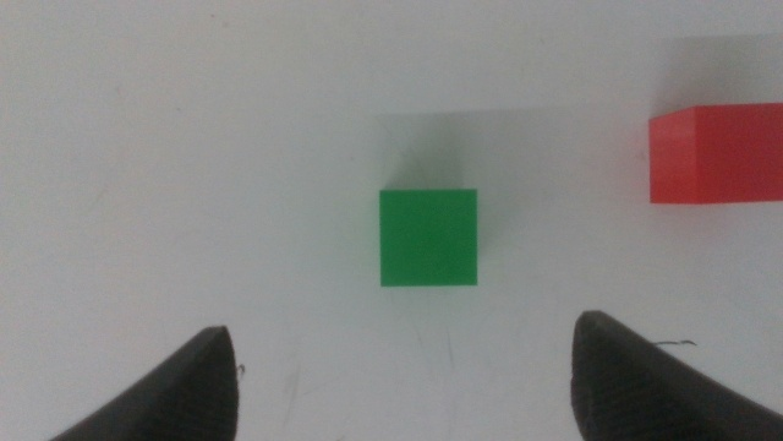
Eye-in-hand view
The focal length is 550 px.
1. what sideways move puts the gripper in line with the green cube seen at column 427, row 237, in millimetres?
Right 14mm
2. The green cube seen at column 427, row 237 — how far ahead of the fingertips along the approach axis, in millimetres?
147mm
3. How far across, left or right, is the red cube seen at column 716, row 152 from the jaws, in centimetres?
Right 14.8cm
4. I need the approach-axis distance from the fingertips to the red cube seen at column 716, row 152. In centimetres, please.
15.3cm
